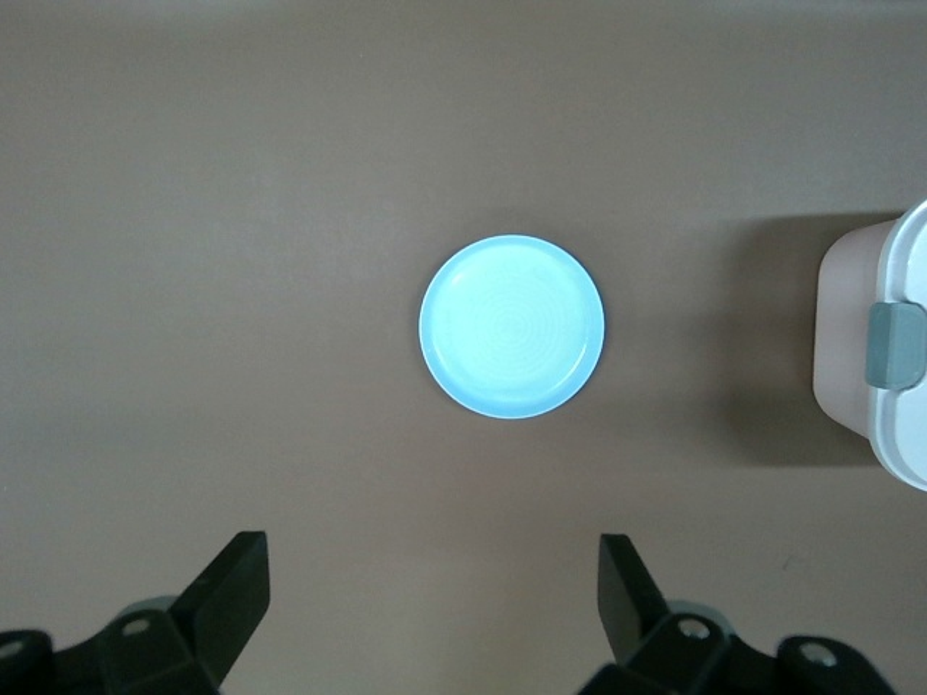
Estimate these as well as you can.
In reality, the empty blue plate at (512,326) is 18.7 cm wide.
